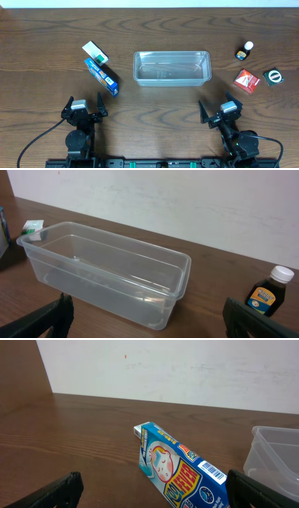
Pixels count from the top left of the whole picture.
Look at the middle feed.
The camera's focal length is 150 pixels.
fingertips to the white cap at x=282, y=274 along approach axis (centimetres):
15.7
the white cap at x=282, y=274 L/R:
right
